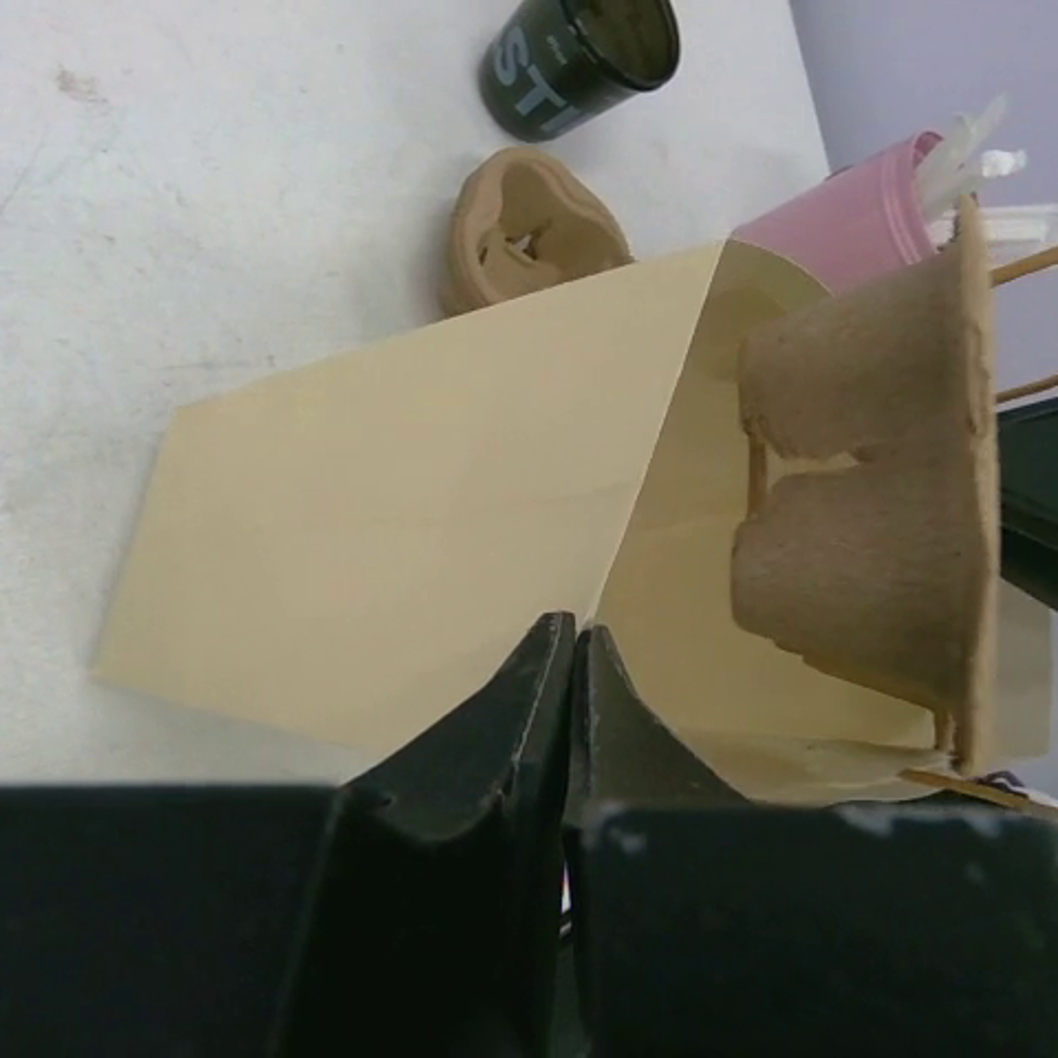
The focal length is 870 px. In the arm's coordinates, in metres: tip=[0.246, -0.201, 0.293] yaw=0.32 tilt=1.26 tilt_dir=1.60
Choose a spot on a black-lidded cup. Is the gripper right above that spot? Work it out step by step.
Black-lidded cup: at (567, 60)
Spot straight below the gripper: (396, 665)
Error right in the picture ≈ 0.143 m
Error up in the picture ≈ 0.349 m
Picture right, in the arm's axes = (cos(yaw), sin(yaw)) = (cos(0.32), sin(0.32)) = (0.949, 0.315)
Picture up, in the arm's axes = (-sin(yaw), cos(yaw)) = (-0.315, 0.949)
Move = error right * picture right + error up * picture up = 0.143 * (0.949, 0.315) + 0.349 * (-0.315, 0.949) = (0.026, 0.376) m
New position = tip + move = (0.246, -0.201) + (0.026, 0.376) = (0.272, 0.175) m
Length of the move = sqrt(0.026^2 + 0.376^2) = 0.377 m
Lined up (within 0.02 m)? 0.377 >= 0.02, so no
